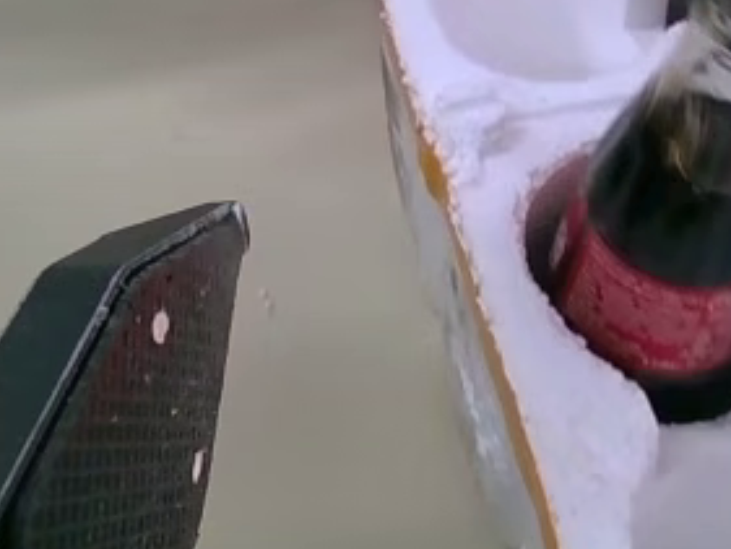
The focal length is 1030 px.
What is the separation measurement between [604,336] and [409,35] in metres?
0.106

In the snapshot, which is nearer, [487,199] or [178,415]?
[178,415]

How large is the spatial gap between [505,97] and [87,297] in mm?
210

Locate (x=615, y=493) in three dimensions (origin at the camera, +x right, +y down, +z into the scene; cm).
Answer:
(5.3, 4.6, 21.8)

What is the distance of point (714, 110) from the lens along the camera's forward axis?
0.630ft

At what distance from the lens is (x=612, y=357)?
234 mm

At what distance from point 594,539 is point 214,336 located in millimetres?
142

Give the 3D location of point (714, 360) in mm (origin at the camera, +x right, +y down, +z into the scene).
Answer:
(80, 20, 232)

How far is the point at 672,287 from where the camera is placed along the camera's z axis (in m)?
0.216

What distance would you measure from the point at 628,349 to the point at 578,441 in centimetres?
2.5

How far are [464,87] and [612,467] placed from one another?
0.361ft

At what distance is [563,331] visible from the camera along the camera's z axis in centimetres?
23.7

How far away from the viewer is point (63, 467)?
0.066 m

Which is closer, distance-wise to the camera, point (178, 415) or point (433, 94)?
point (178, 415)

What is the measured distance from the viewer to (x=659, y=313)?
0.222 m

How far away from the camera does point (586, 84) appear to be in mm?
275

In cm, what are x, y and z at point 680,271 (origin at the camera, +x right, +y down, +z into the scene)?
(6.7, -0.1, 21.3)

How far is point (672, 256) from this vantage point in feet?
0.694

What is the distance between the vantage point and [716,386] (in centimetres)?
23.9
